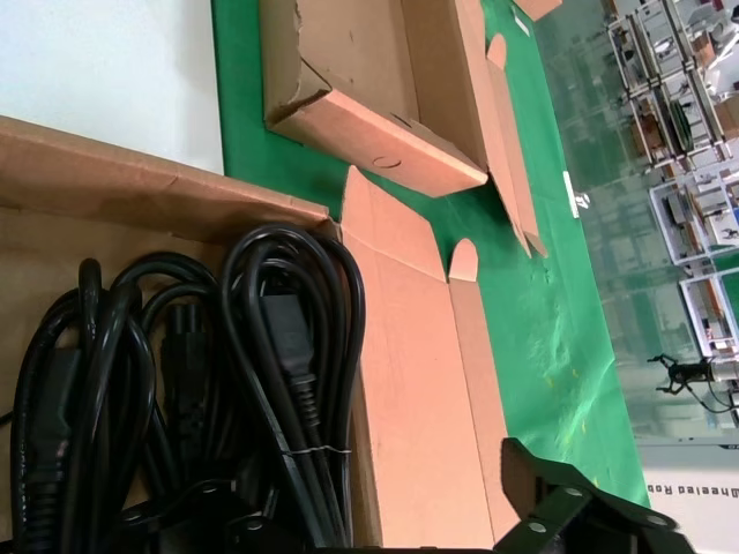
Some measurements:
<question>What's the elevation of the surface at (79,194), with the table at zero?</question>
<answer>22mm</answer>
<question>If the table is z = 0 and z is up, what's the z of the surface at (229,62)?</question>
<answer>0mm</answer>
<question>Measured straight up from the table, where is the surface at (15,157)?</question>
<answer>38mm</answer>
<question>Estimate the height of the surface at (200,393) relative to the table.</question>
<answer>15mm</answer>
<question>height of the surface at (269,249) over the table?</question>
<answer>49mm</answer>
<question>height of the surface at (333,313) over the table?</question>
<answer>55mm</answer>
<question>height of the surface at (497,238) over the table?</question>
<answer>0mm</answer>
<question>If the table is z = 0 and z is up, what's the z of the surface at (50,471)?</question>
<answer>36mm</answer>
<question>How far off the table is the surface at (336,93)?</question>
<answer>56mm</answer>
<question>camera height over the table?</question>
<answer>203mm</answer>
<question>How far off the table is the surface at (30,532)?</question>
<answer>33mm</answer>
